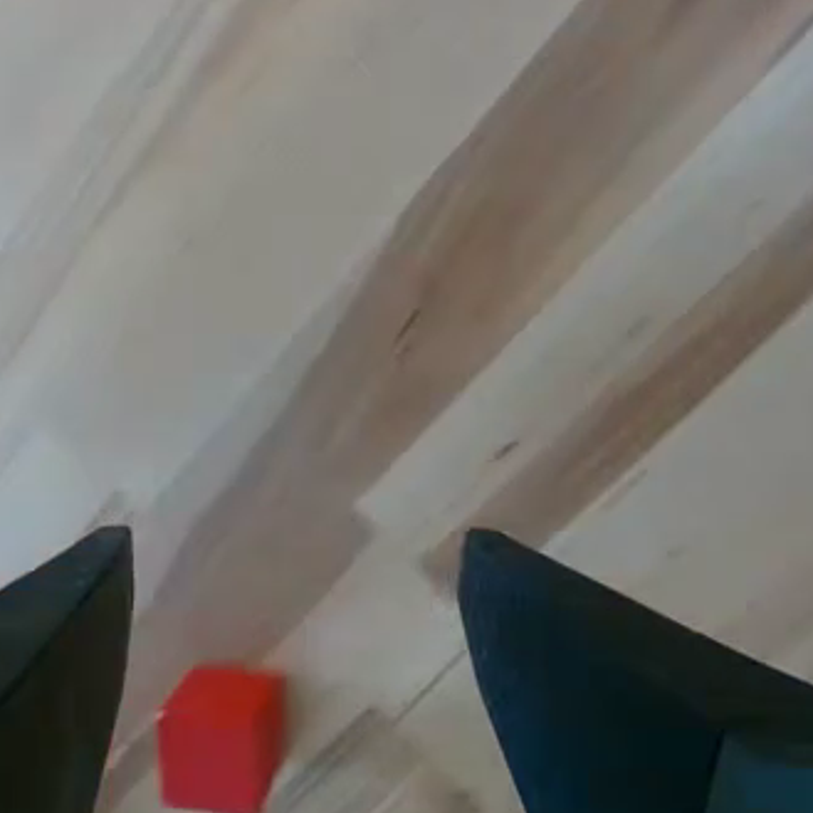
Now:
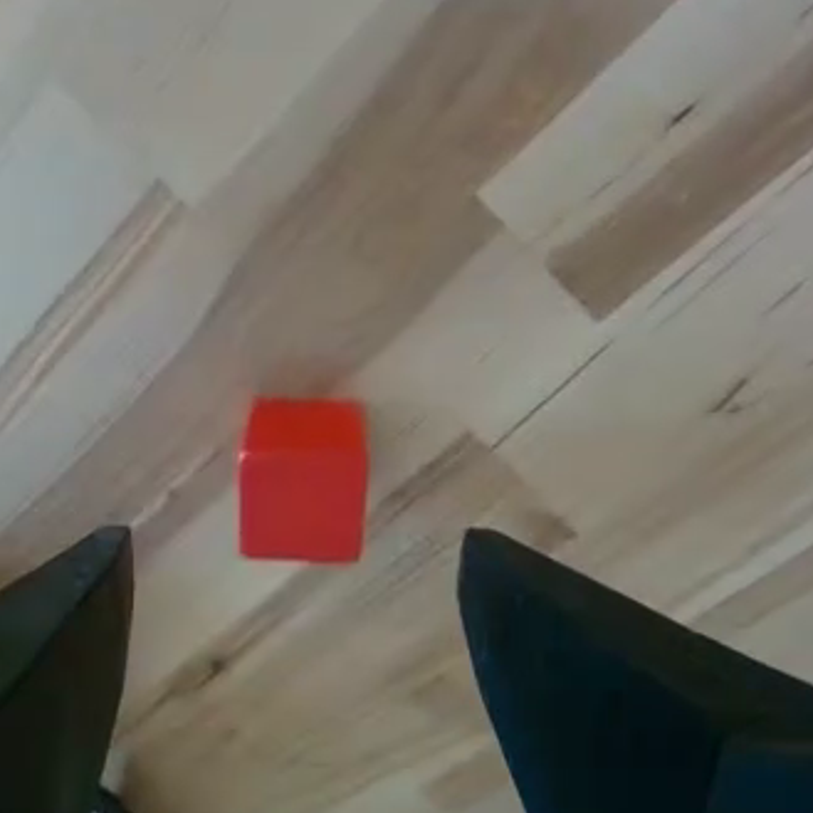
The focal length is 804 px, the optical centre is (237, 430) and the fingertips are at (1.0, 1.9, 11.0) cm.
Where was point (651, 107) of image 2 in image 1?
[483, 441]
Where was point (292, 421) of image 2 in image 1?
[220, 684]
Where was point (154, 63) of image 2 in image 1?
[111, 410]
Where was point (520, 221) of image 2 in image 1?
[393, 526]
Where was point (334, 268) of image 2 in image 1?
[251, 562]
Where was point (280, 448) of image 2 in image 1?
[207, 707]
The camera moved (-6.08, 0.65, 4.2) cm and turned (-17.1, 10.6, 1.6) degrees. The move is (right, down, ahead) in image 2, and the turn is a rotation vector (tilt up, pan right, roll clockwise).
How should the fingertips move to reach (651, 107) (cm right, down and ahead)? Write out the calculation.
Match in image 1: (483, 441)
Lens distortion: small
Corrected for the turn = (483, 441) rotated by (17.1, -10.6, -1.6) degrees = (330, 193)
Shift in x = 330 - 651 = -321 px
Pixels from centre = 330 - 237 = 93 px
Depth = (focal length · move right - pixels from centre · move ahead) / shift = (804 · (-6.08) - 93 · 4.2) / (-321) = (-4888.32 - 390.6) / (-321) = -5278.92 / (-321) = 16.4 cm
Right of the camera = (x - centre x) · depth / focal length = (651 - 237) · 16.4 / 804 = 8.4 cm
Down from the camera = (y - centre y) · depth / focal length = (107 - 430) · 16.4 / 804 = -6.6 cm
From the fingertips = (right, down, depth) - fingertips = (8.4, -6.6, 16.4) - (1.0, 1.9, 11.0) = (7.4, -8.5, 5.4) cm
Is that point where the fingertips would close? no
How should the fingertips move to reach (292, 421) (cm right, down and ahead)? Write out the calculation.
Match in image 1: (220, 684)
Lens distortion: small
Corrected for the turn = (220, 684) rotated by (17.1, -10.6, -1.6) degrees = (76, 440)
Shift in x = 76 - 292 = -216 px
Pixels from centre = 76 - 237 = -161 px
Depth = (focal length · move right - pixels from centre · move ahead) / shift = (804 · (-6.08) - (-161) · 4.2) / (-216) = (-4888.32 - (-676.2)) / (-216) = -4212.12 / (-216) = 19.5 cm
Right of the camera = (x - centre x) · depth / focal length = (292 - 237) · 19.5 / 804 = 1.3 cm
Down from the camera = (y - centre y) · depth / focal length = (421 - 430) · 19.5 / 804 = -0.2 cm
From the fingertips = (right, down, depth) - fingertips = (1.3, -0.2, 19.5) - (1.0, 1.9, 11.0) = (0.3, -2.1, 8.5) cm
Is that point where the fingertips would close? no
